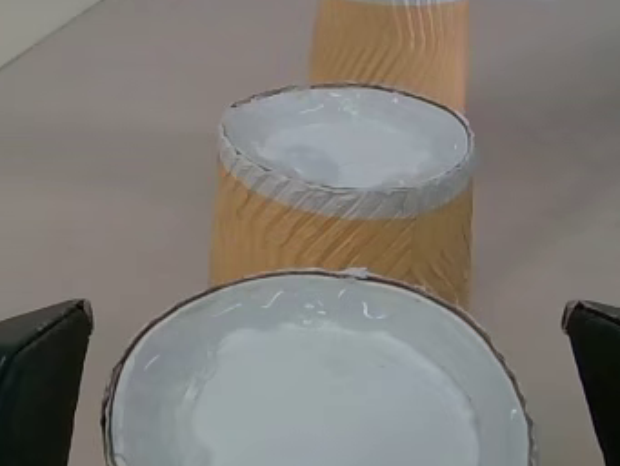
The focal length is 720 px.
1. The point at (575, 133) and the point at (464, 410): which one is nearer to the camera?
the point at (464, 410)
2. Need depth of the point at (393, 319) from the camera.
9.5 centimeters
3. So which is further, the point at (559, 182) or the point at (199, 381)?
the point at (559, 182)
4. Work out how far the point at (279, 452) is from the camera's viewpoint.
7.6 centimeters
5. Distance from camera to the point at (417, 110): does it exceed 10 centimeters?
yes
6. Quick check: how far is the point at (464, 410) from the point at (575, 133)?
29.6 centimeters
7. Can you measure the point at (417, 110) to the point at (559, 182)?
17.1 centimeters
